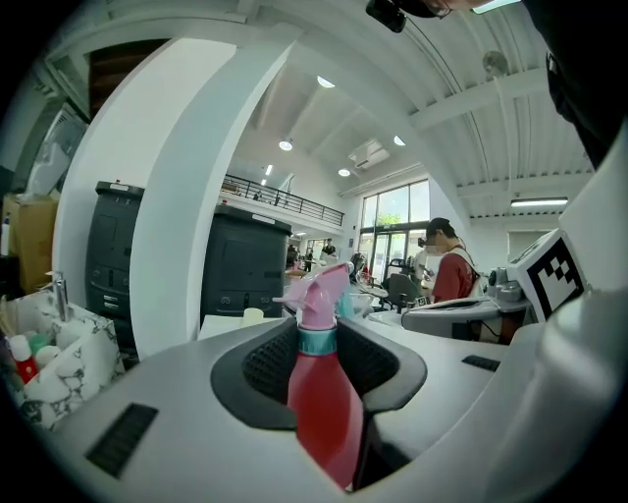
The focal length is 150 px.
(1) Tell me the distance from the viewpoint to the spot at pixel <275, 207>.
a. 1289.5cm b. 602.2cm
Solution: b.
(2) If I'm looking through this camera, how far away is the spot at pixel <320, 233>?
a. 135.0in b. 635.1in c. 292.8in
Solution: c.
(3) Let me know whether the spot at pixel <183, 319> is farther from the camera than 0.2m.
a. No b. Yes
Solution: b.
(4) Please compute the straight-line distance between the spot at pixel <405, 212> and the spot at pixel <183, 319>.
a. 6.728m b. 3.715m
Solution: a.
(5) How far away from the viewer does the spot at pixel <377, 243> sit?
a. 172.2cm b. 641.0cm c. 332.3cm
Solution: b.
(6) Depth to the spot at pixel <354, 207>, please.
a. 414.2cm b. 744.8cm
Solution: b.
